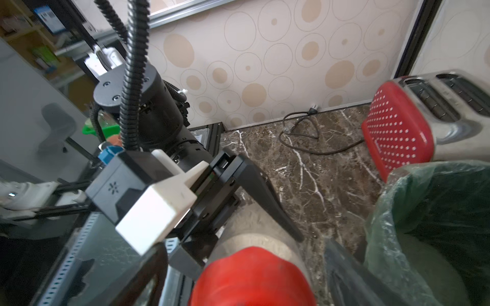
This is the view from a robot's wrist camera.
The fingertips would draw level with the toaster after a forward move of 26.6cm.
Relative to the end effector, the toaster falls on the right.
